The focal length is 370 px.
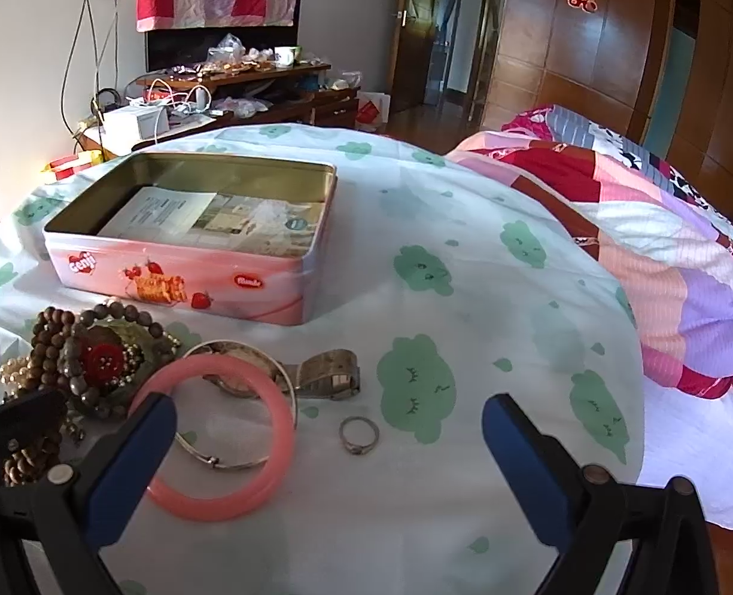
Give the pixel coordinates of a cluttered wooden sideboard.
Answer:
(248, 81)

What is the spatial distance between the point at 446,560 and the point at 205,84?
1447 mm

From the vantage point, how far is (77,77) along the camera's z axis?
35.05 inches

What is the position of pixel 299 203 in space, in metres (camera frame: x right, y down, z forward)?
(-0.061, -0.088, 0.329)

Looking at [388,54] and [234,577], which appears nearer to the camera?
[234,577]

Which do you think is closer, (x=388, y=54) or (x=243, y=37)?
(x=243, y=37)

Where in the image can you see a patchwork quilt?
(696,302)

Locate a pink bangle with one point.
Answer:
(218, 509)

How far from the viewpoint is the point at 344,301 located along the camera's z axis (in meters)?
0.242

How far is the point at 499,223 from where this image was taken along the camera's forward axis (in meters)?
0.352

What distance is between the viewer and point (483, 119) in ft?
9.175

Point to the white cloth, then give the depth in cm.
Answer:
(457, 482), 15.4 cm

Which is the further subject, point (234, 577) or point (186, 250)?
point (186, 250)

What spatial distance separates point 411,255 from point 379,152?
218 millimetres

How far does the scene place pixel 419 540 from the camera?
131 mm

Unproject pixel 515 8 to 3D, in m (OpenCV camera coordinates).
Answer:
(1.262, -2.243, 2.044)

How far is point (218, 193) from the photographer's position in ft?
1.060

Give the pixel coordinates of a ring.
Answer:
(359,434)

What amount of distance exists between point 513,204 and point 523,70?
2.820 m

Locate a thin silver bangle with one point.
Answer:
(216, 462)

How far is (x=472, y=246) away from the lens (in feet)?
1.039

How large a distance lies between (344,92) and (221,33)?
771 millimetres

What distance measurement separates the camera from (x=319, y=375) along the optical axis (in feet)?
0.578
